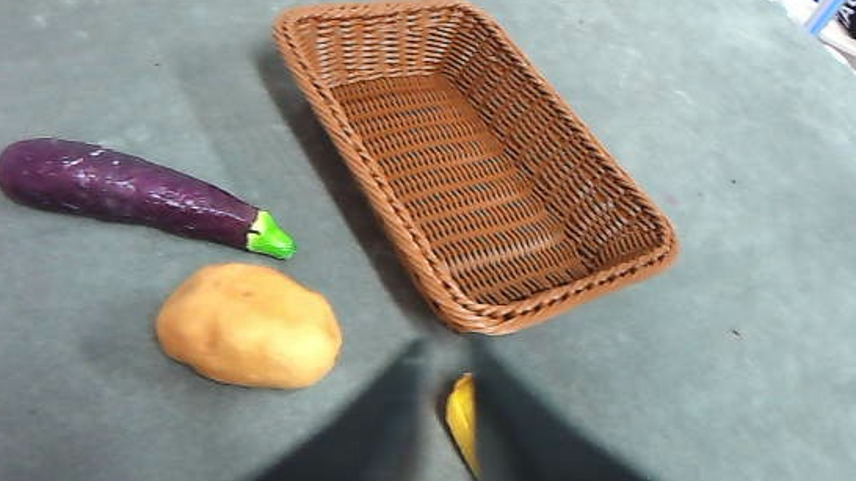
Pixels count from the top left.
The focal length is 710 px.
The approach-axis offset between the TCP and the basket near 513,216 is 15 inches.
In this image, the basket near 513,216 sits on the gripper's right.
Relative to the jaws, the side-to-side position of the eggplant near 46,173 is 9 inches left.
